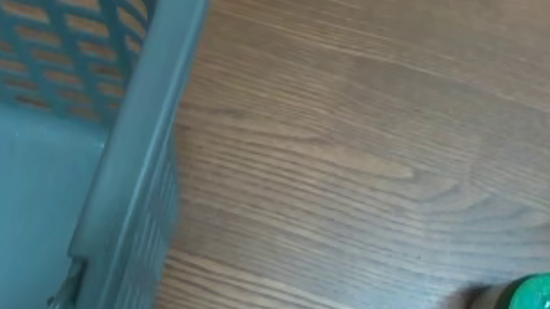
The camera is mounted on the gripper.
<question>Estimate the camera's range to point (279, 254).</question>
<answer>45.0 centimetres</answer>
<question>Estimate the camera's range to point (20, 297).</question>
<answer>41.2 centimetres</answer>
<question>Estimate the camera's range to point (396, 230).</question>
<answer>45.6 centimetres</answer>
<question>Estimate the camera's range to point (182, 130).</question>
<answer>48.3 centimetres</answer>
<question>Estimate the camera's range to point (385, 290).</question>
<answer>44.1 centimetres</answer>
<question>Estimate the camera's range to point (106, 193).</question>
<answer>17.6 centimetres</answer>
